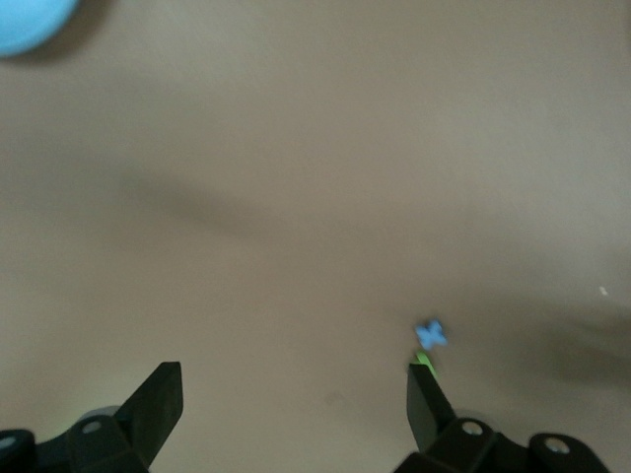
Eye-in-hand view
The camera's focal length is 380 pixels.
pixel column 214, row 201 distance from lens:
36.1 centimetres.
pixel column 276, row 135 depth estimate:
34.1 centimetres.
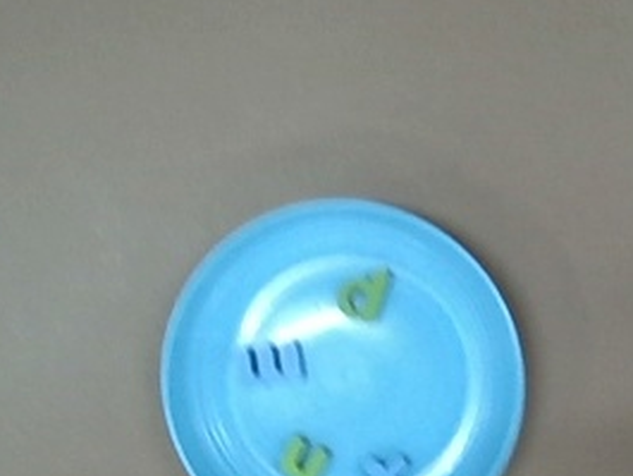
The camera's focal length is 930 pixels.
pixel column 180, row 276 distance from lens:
55.6 centimetres.
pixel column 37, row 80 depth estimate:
57.6 centimetres.
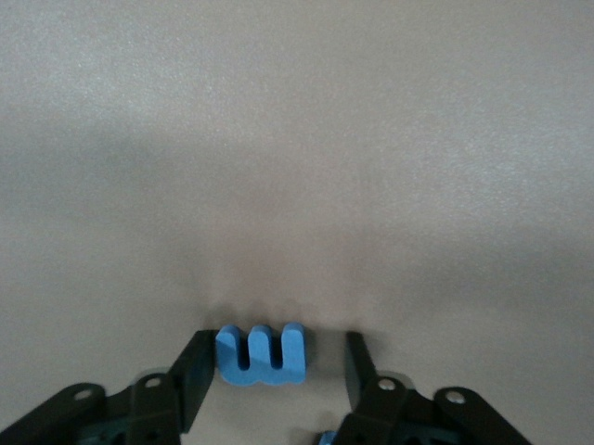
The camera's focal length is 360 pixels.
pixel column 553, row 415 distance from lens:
15.3 centimetres.
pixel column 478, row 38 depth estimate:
13.3 centimetres.
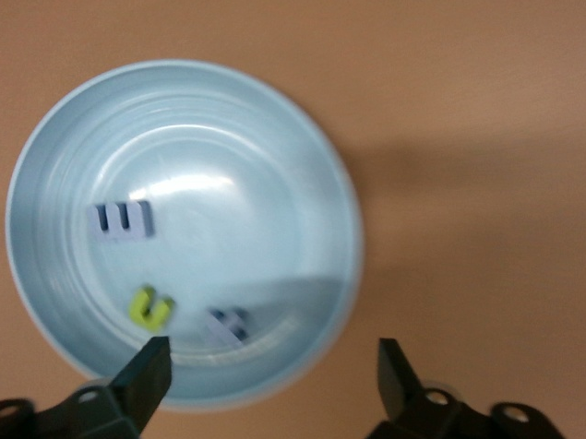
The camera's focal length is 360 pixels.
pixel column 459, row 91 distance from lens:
20.6 centimetres.
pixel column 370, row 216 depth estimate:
21.9 centimetres.
